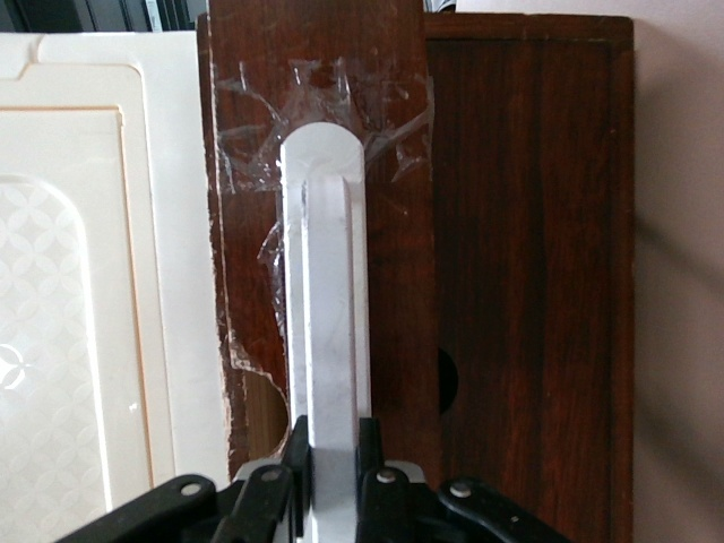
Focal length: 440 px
can see the white bar handle: Yep.
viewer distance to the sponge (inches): No sponge in this image.
